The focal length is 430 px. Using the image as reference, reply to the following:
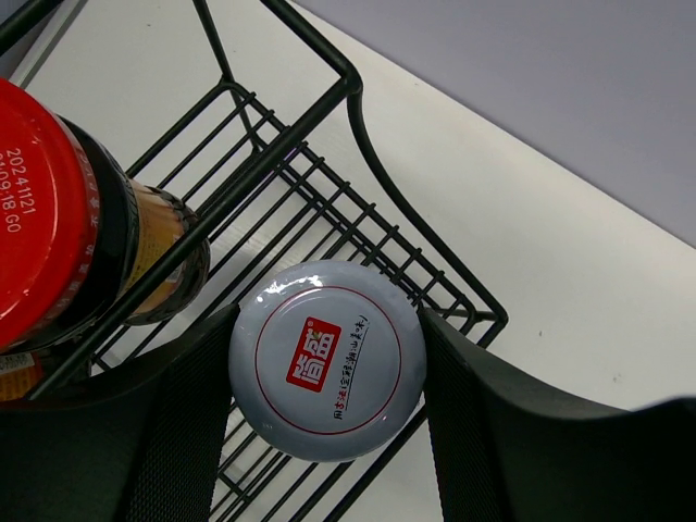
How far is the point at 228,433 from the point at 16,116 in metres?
0.31

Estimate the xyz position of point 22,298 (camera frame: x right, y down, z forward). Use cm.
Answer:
(-6.7, 0.7, 8.6)

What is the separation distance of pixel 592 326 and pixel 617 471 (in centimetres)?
38.8

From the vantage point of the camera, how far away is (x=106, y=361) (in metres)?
0.34

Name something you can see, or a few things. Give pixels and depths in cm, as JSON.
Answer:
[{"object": "silver-lidded jar", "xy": [326, 359], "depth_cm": 12.6}]

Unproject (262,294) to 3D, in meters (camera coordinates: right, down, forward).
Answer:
(-0.025, 0.009, 0.127)

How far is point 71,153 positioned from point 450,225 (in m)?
0.32

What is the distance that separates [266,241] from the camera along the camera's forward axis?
1.188 feet

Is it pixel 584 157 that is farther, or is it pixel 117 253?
pixel 584 157

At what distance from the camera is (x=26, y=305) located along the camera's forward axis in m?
0.09

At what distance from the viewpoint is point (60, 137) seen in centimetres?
9.2

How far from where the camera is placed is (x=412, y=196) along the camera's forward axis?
1.236 feet

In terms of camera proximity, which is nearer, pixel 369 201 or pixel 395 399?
pixel 395 399

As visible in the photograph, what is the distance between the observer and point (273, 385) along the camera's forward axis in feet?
0.41

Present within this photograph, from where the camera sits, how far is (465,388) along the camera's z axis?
8.8 cm

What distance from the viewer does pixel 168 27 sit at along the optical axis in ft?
1.21

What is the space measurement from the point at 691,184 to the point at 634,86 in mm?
109
